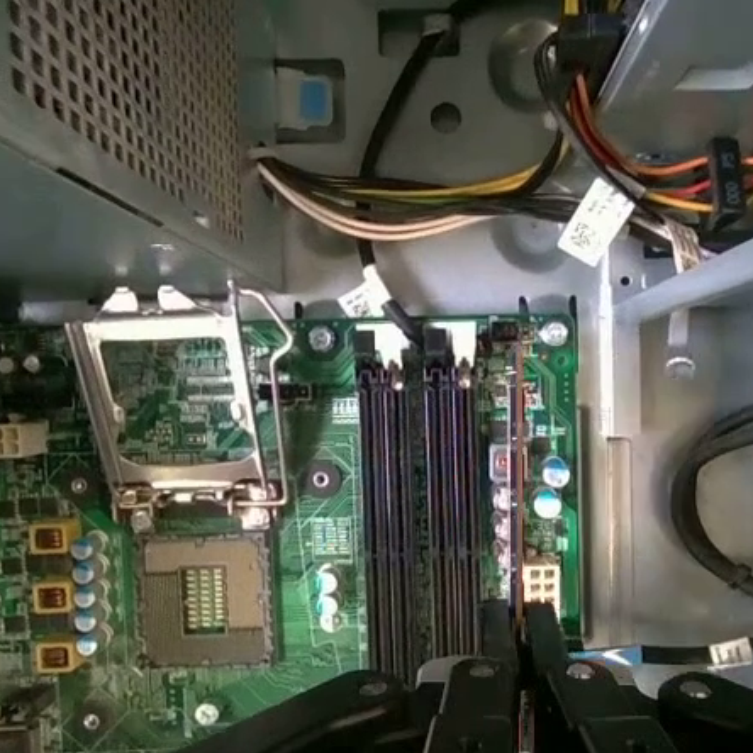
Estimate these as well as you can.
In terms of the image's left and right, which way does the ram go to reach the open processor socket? left
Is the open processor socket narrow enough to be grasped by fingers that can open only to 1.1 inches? nope
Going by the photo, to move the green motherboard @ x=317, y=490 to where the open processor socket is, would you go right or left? left
